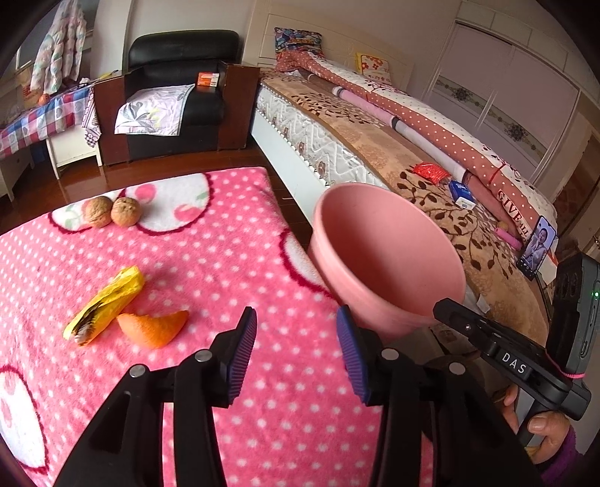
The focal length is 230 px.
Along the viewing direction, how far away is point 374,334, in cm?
9.5 cm

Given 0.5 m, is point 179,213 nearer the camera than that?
Yes

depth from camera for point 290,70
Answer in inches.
46.2 in

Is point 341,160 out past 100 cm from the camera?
No

